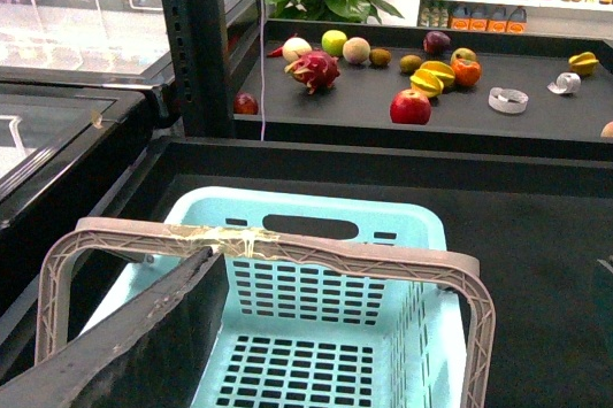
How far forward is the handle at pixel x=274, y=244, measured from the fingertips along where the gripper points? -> Approximately 143 millimeters.
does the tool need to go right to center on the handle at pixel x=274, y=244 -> No.
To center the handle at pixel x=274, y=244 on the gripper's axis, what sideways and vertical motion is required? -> Left 64 millimeters, down 105 millimeters.
